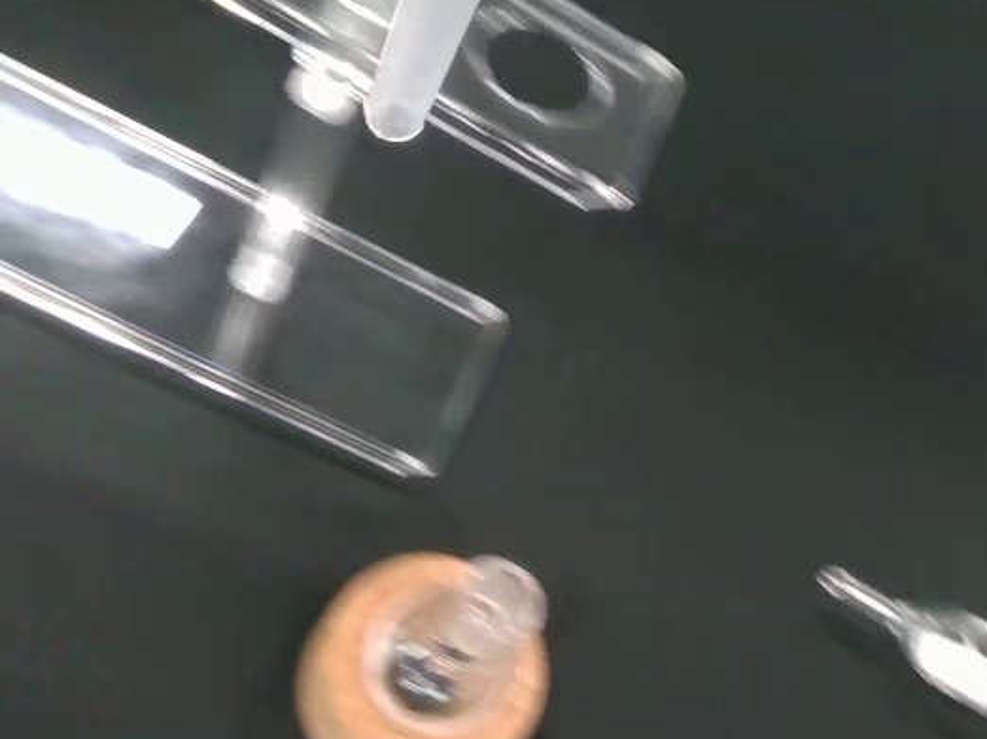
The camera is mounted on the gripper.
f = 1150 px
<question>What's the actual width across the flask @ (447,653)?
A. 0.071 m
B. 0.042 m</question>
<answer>B.</answer>
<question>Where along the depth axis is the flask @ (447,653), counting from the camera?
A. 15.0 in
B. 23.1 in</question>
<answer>A.</answer>
